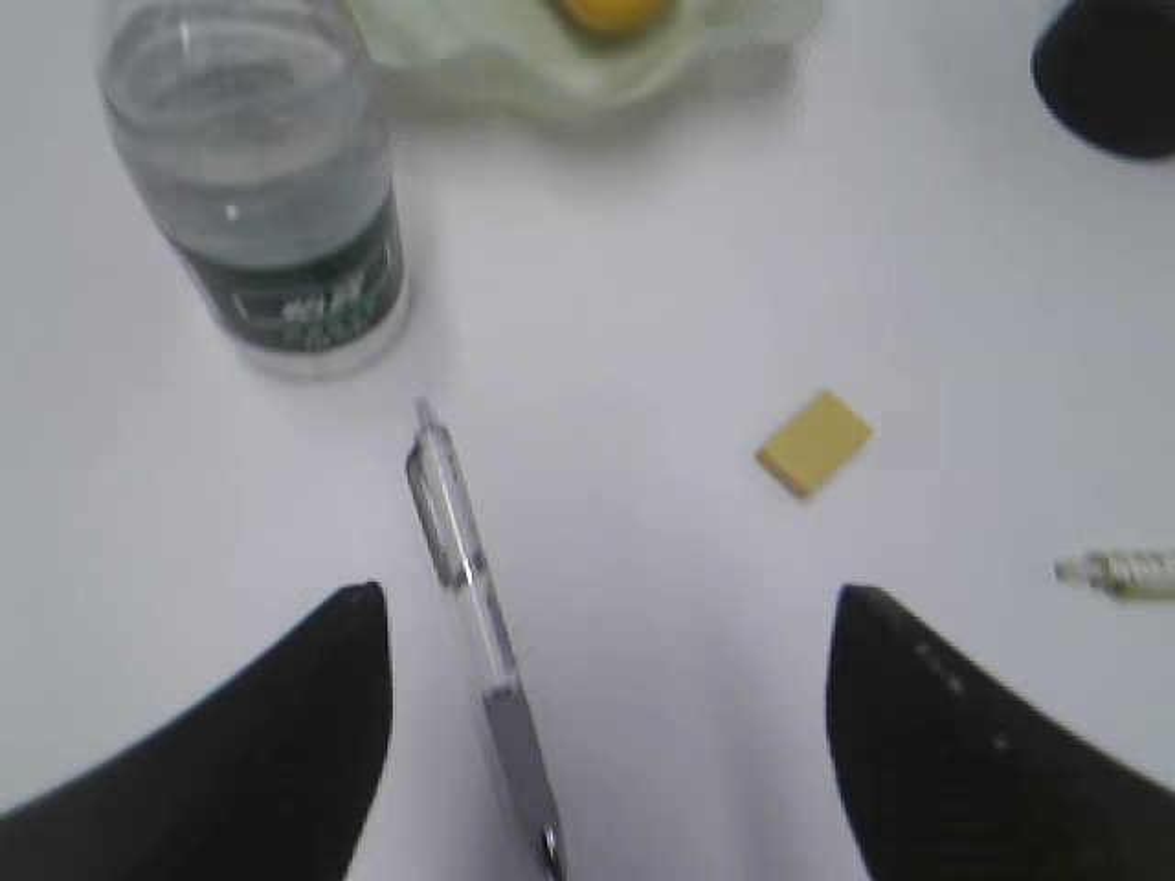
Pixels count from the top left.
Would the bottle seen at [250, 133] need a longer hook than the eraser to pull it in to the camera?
No

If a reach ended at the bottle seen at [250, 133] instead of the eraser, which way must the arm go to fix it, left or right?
Right

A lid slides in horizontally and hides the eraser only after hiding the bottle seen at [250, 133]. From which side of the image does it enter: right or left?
Left

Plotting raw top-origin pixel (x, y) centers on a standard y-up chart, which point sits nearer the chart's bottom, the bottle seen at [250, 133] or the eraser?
The bottle

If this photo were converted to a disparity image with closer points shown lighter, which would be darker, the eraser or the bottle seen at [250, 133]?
The eraser

